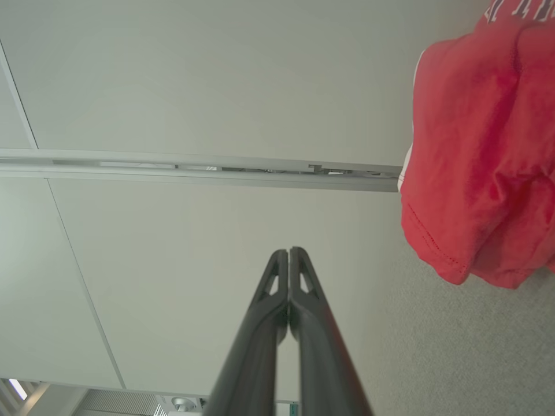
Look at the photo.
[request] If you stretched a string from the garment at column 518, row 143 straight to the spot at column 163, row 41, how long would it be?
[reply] The real-world distance between the garment at column 518, row 143 and the spot at column 163, row 41 is approximately 69.9 centimetres.
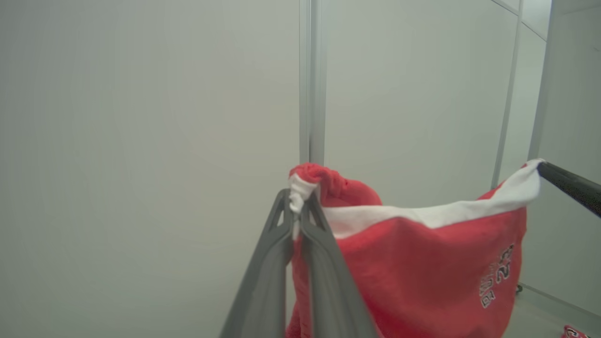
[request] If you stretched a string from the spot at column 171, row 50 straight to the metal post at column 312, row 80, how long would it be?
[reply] The real-world distance between the spot at column 171, row 50 and the metal post at column 312, row 80 is approximately 27.6 centimetres.
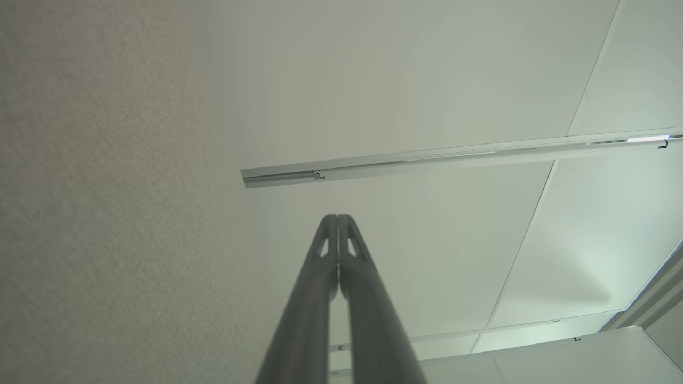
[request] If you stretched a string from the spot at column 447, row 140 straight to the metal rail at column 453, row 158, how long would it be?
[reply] The real-world distance between the spot at column 447, row 140 and the metal rail at column 453, row 158 is approximately 5.9 centimetres.
